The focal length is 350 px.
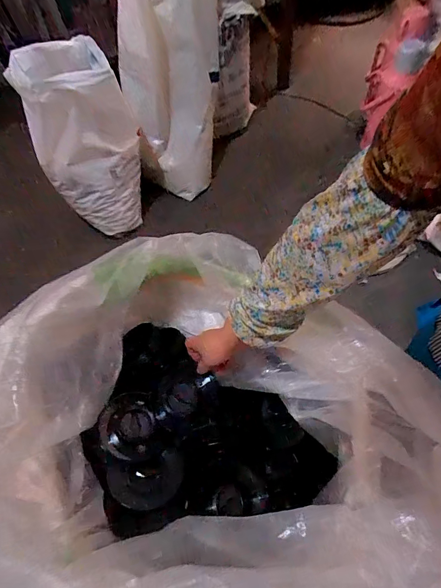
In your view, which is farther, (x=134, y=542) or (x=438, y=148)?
(x=134, y=542)

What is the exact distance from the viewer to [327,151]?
220.6 centimetres

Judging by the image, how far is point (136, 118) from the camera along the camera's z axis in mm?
1523

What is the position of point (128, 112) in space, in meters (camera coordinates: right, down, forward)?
(-0.346, -0.665, 1.477)

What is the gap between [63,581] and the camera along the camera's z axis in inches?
11.27

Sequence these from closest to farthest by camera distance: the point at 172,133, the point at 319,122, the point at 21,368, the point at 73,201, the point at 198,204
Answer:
the point at 21,368 → the point at 73,201 → the point at 172,133 → the point at 198,204 → the point at 319,122

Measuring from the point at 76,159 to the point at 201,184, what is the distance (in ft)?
2.010

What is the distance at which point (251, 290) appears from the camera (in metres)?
0.473

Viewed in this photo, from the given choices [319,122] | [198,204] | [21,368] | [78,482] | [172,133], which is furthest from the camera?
[319,122]

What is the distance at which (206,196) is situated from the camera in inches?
73.17

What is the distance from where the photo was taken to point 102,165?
1.398 meters

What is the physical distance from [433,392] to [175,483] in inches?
17.10

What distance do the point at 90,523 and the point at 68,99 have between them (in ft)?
4.097

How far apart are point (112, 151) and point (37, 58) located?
0.322 m

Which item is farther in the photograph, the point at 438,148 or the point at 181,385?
the point at 181,385

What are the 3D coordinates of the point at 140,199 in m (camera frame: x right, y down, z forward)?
(-0.333, -0.380, 1.585)

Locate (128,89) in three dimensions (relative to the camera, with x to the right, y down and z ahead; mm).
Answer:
(-327, -713, 1416)

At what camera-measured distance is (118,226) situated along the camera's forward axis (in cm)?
156.9

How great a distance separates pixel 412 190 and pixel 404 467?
378mm

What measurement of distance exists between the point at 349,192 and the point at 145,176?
1.364 metres

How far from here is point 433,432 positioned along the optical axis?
0.464 m

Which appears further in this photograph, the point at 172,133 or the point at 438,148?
the point at 172,133

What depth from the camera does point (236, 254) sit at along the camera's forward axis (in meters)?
0.698
